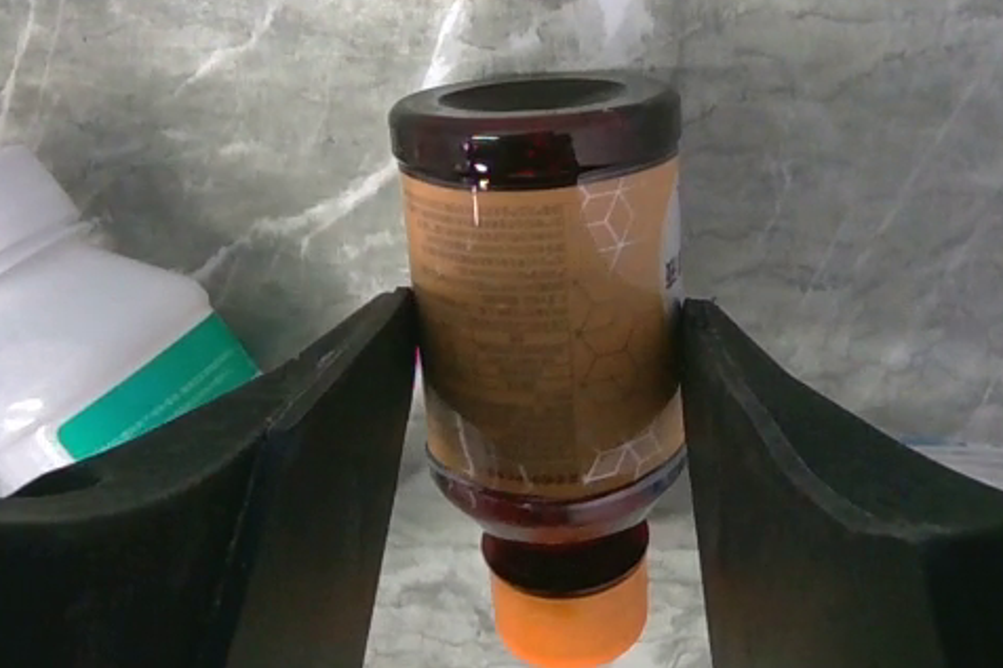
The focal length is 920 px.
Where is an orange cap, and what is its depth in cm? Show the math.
Pixel: (565, 635)
Edge pixels: (499, 626), (645, 612)
Size in pixels = √((645 - 499)² + (626 - 612)²) = 147 px
Real size ≈ 2.5 cm
Depth = focal length × real size / size in pixels = 920 × 2.5 / 147 = 15.6 cm
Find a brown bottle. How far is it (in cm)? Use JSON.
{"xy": [540, 171], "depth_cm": 12.5}
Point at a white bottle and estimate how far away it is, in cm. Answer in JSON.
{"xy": [100, 350], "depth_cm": 14.7}
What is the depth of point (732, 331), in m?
0.124
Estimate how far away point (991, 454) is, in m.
0.175
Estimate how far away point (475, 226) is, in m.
0.129
